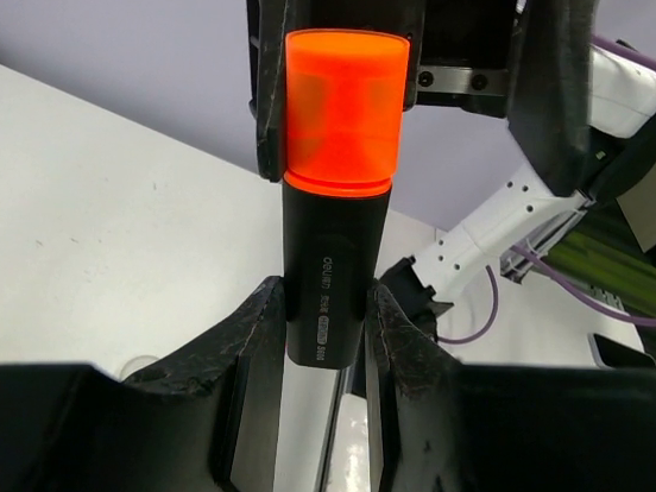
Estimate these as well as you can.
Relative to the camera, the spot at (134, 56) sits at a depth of 76 cm.
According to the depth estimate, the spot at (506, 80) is 17 cm from the camera.
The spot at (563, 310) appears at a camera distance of 88 cm.
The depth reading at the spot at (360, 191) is 12 cm.
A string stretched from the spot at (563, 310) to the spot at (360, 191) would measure 90 cm.
